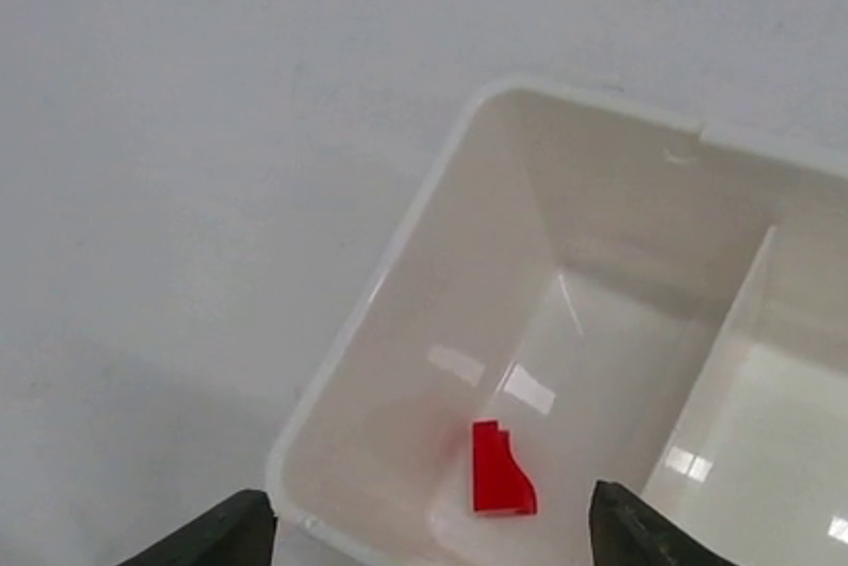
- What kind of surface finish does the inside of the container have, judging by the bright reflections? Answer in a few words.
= Smooth and glossy
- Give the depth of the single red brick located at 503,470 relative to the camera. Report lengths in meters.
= 0.28
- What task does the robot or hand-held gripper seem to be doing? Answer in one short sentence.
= It seems to be picking up a small red piece from a compartment of a white container, or placing it there.
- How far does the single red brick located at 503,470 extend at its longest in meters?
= 0.03
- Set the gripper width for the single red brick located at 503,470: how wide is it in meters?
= 0.02
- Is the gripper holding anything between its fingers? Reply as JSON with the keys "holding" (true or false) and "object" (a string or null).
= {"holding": false, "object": null}
